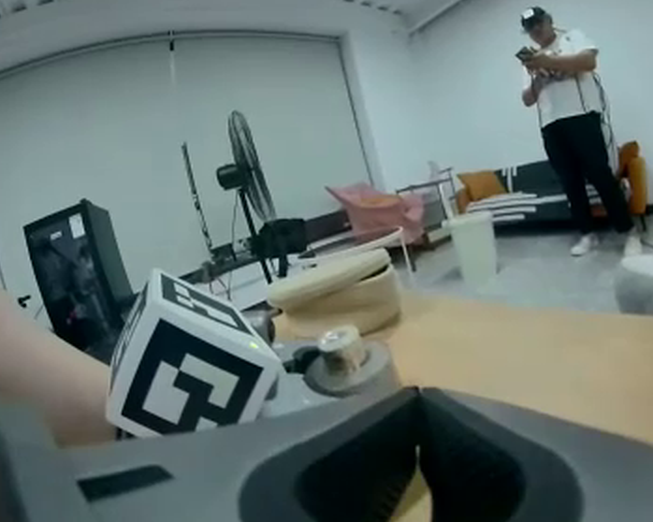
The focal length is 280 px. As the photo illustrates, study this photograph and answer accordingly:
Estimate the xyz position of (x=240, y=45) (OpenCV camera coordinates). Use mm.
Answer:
(-995, -2077, 2501)

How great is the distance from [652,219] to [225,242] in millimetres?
3804

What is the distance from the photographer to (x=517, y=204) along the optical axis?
6.724 feet

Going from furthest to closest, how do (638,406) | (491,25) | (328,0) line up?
(328,0) > (491,25) > (638,406)

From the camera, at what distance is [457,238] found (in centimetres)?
159.3

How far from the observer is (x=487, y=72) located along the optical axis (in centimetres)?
241.0

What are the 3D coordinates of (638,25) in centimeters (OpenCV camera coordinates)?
(240.5, -207.8, 92.5)

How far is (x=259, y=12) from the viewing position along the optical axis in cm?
226.6

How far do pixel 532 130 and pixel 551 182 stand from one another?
621 mm

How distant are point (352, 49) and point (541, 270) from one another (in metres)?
2.98

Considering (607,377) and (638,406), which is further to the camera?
(607,377)

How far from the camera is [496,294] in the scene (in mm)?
1346

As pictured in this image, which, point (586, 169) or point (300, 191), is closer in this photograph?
point (586, 169)

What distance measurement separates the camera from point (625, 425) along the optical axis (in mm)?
116

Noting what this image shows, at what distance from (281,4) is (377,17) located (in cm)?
122.3

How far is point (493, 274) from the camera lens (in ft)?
5.15

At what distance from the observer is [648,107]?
45.14 inches
